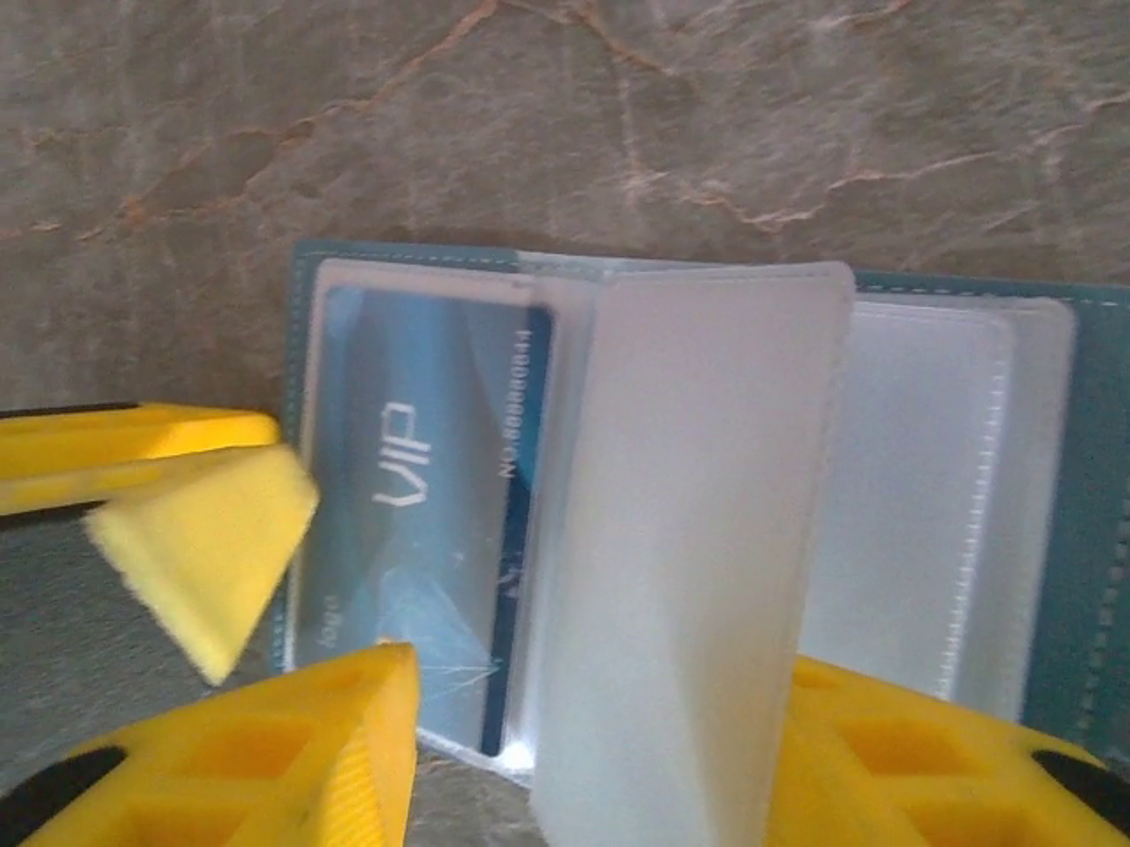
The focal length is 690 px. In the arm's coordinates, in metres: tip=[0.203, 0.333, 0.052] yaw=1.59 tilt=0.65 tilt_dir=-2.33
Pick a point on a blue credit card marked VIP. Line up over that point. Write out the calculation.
Blue credit card marked VIP: pixel (426, 512)
Going straight down, the gripper lands at: (666, 611)
Offset right in the image ≈ -0.045 m
Offset up in the image ≈ 0.016 m
Image right, in the arm's axes = (cos(yaw), sin(yaw)) = (cos(1.59), sin(1.59)) = (-0.019, 1.000)
Image up, in the arm's axes = (-sin(yaw), cos(yaw)) = (-1.000, -0.019)
Move = offset right × image right + offset up × image up = -0.045 × (-0.019, 1.000) + 0.016 × (-1.000, -0.019) = (-0.015, -0.045) m
Target = tip + move = (0.203, 0.333) + (-0.015, -0.045) = (0.188, 0.288) m
Length of the move = √((-0.015)² + (-0.045)²) = 0.047 m
Lined up already (within 0.02 m)? 0.047 ≥ 0.02, so no
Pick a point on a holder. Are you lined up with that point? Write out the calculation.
Holder: pixel (1060, 532)
Going straight down, the gripper lands at: (666, 611)
Offset right in the image ≈ 0.057 m
Offset up in the image ≈ 0.021 m
Image right, in the arm's axes = (cos(yaw), sin(yaw)) = (cos(1.59), sin(1.59)) = (-0.019, 1.000)
Image up, in the arm's axes = (-sin(yaw), cos(yaw)) = (-1.000, -0.019)
Move = offset right × image right + offset up × image up = 0.057 × (-0.019, 1.000) + 0.021 × (-1.000, -0.019) = (-0.022, 0.057) m
Target = tip + move = (0.203, 0.333) + (-0.022, 0.057) = (0.181, 0.390) m
Length of the move = √((-0.022)² + 0.057²) = 0.061 m
Lined up (within 0.02 m)? 0.061 ≥ 0.02, so no
